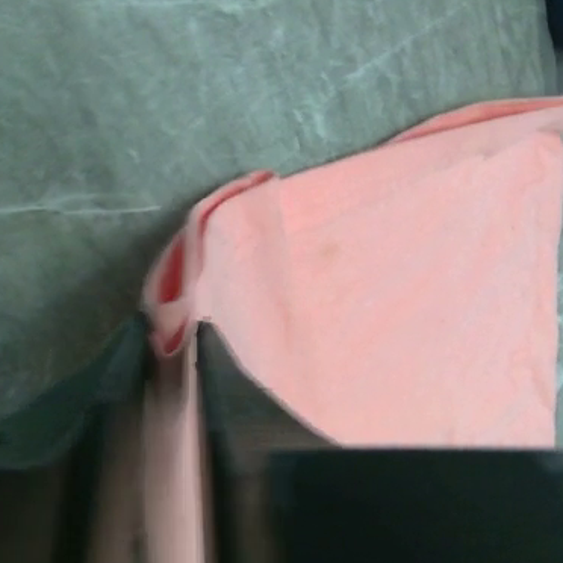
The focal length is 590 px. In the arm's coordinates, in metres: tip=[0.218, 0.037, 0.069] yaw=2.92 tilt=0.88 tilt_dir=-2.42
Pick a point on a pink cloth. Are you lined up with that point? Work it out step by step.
Pink cloth: pixel (376, 285)
Where the gripper would land if lowered straight down: (70, 283)
Error right in the picture ~ 0.150 m
Error up in the picture ~ -0.019 m
Picture right, in the arm's axes = (cos(yaw), sin(yaw)) = (cos(2.92), sin(2.92)) = (-0.976, 0.220)
Picture up, in the arm's axes = (-sin(yaw), cos(yaw)) = (-0.220, -0.976)
Move = error right * picture right + error up * picture up = 0.150 * (-0.976, 0.220) + (-0.019) * (-0.220, -0.976) = (-0.142, 0.052) m
Goal = tip + move = (0.218, 0.037) + (-0.142, 0.052) = (0.076, 0.089) m
Length of the move = sqrt((-0.142)**2 + 0.052**2) = 0.151 m
Lined up (within 0.02 m)? 0.151 >= 0.02, so no
